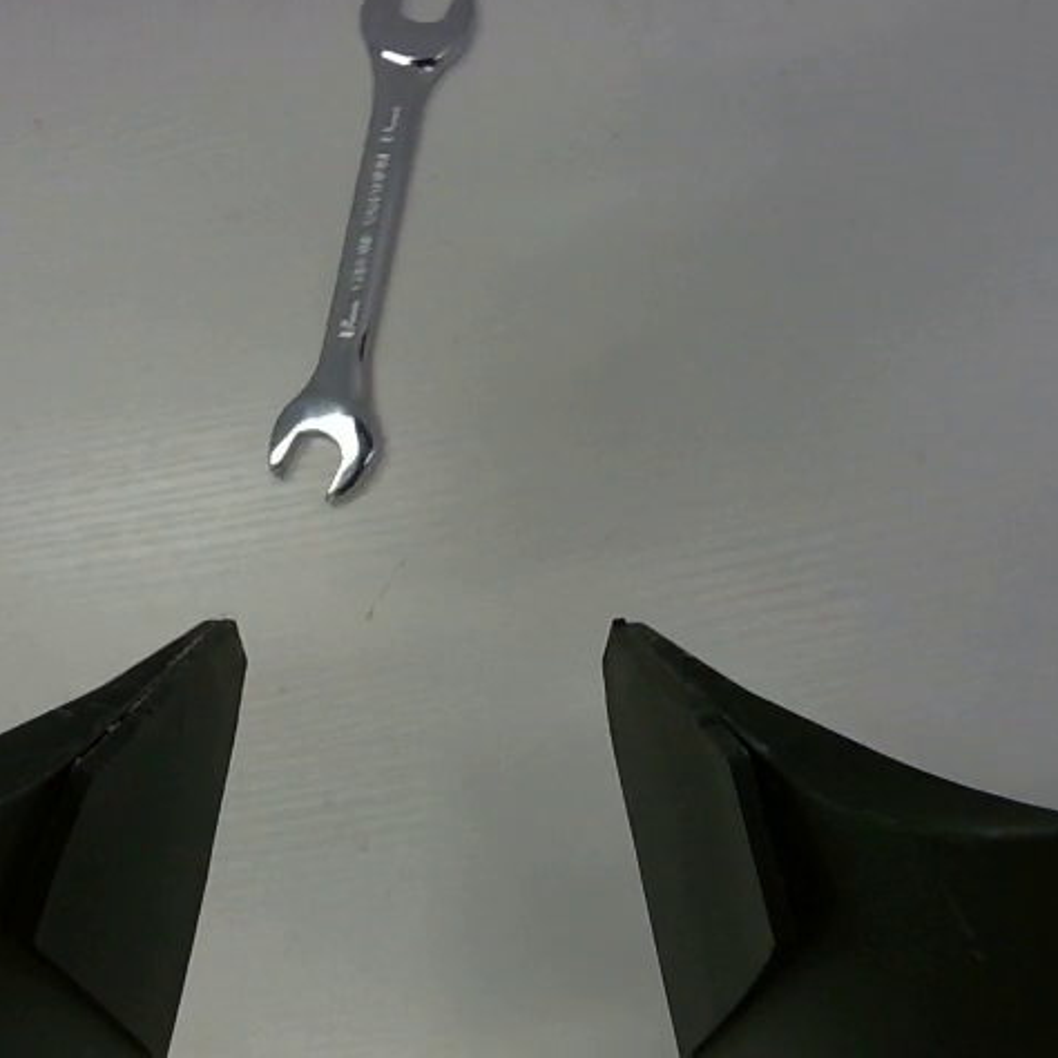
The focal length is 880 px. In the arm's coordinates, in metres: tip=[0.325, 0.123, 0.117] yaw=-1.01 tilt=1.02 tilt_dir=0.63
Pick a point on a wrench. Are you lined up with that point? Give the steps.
Wrench: at (409, 52)
Going straight down, the gripper lands at: (474, 651)
Offset right in the picture ~ -0.018 m
Offset up in the picture ~ 0.199 m
Picture right, in the arm's axes = (cos(yaw), sin(yaw)) = (cos(-1.01), sin(-1.01)) = (0.532, -0.847)
Picture up, in the arm's axes = (-sin(yaw), cos(yaw)) = (0.847, 0.532)
Move = offset right * picture right + offset up * picture up = -0.018 * (0.532, -0.847) + 0.199 * (0.847, 0.532) = (0.159, 0.121) m
Goal = tip + move = (0.325, 0.123) + (0.159, 0.121) = (0.484, 0.244) m
Distance to move = sqrt(0.159**2 + 0.121**2) = 0.200 m
Lined up (within 0.02 m)? 0.200 >= 0.02, so no
